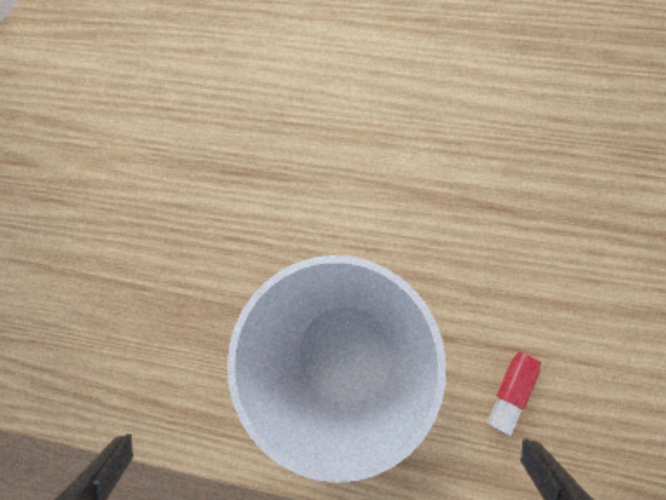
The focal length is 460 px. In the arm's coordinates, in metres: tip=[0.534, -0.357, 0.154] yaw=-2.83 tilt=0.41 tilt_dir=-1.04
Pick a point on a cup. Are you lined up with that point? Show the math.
Cup: at (337, 368)
Going straight down, the gripper lands at: (352, 379)
Gap right in the image ~ -0.009 m
Gap up in the image ~ 0.006 m
Image right, in the arm's axes = (cos(yaw), sin(yaw)) = (cos(-2.83), sin(-2.83)) = (-0.952, -0.307)
Image up, in the arm's axes = (-sin(yaw), cos(yaw)) = (0.307, -0.952)
Move = gap right * image right + gap up * image up = -0.009 * (-0.952, -0.307) + 0.006 * (0.307, -0.952) = (0.010, -0.003) m
Goal = tip + move = (0.534, -0.357) + (0.010, -0.003) = (0.544, -0.360) m
Distance to move = sqrt(0.010**2 + (-0.003)**2) = 0.010 m
Lined up (within 0.02 m)? 0.010 < 0.02, so yes
